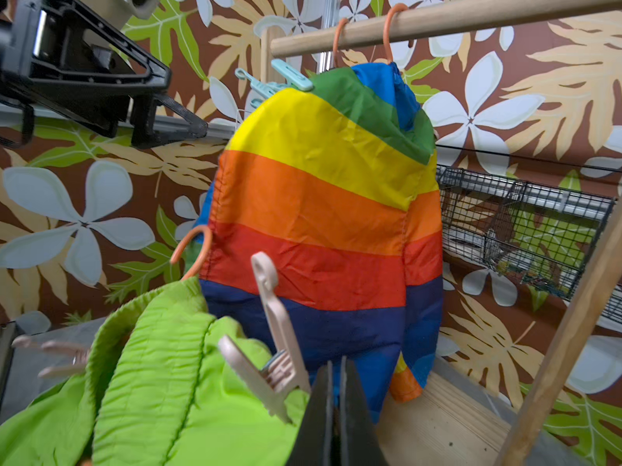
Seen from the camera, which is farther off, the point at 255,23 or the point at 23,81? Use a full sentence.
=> Between the point at 255,23 and the point at 23,81, the object deeper in the scene is the point at 255,23.
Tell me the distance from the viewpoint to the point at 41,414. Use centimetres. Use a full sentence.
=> The camera is separated from the point at 41,414 by 19.9 centimeters.
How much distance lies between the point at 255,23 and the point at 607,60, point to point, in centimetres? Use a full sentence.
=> As the crow flies, the point at 255,23 to the point at 607,60 is 70.2 centimeters.
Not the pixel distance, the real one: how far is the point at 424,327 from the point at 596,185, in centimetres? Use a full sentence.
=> The distance of the point at 424,327 from the point at 596,185 is about 34.6 centimeters.
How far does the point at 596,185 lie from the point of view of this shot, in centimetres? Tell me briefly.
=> The depth of the point at 596,185 is 38.5 centimeters.
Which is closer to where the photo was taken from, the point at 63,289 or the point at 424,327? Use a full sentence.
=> Comparing the point at 63,289 and the point at 424,327, the smaller distance from the camera belongs to the point at 424,327.
